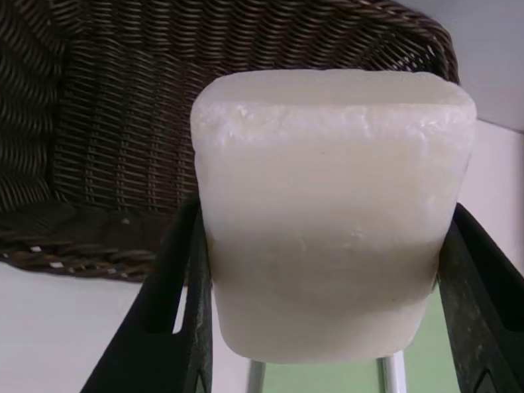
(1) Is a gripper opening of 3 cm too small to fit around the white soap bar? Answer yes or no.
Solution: yes
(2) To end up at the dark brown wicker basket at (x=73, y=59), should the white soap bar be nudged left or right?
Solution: left
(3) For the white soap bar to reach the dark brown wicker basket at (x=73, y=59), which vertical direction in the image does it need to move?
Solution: up
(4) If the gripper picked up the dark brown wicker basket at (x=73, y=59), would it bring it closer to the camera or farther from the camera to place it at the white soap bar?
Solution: closer
